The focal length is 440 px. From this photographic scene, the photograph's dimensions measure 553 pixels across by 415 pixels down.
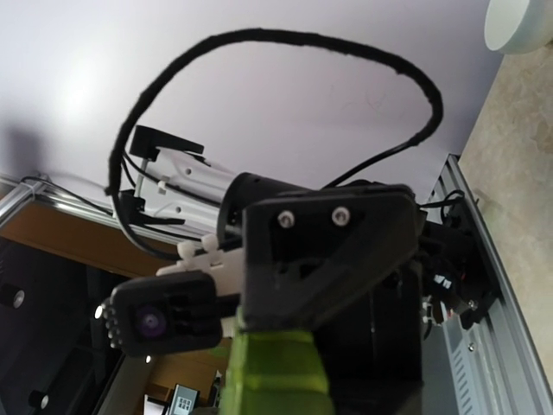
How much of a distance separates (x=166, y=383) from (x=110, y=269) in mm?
3978

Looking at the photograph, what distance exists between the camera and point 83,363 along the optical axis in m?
4.817

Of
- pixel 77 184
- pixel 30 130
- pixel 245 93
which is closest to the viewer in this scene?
pixel 245 93

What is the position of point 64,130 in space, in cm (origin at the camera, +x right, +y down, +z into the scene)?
(-38.4, -14.4, 76.4)

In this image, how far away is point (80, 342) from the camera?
187.91 inches

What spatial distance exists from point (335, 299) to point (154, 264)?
1.675 metres

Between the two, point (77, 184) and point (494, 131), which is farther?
point (77, 184)

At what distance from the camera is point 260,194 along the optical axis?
281 millimetres

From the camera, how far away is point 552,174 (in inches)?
15.17

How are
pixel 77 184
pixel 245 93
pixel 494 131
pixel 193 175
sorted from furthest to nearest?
pixel 77 184 > pixel 245 93 > pixel 494 131 > pixel 193 175

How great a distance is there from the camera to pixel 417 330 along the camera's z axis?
0.543 feet

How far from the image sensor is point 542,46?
0.417 meters

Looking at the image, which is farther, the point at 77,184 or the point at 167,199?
the point at 77,184

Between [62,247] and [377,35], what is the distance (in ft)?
5.130

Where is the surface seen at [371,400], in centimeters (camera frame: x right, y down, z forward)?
(3.8, 7.3, 15.7)

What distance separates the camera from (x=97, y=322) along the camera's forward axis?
194.37 inches

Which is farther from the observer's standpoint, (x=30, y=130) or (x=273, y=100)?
(x=30, y=130)

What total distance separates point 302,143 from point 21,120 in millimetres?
532

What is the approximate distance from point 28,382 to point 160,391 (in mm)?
1746

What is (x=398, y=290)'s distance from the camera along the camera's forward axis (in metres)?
0.166

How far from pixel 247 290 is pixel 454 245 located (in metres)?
0.451

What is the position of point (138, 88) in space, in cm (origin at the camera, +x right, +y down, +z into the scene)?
(-21.9, -19.6, 69.4)

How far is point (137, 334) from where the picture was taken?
19.4cm
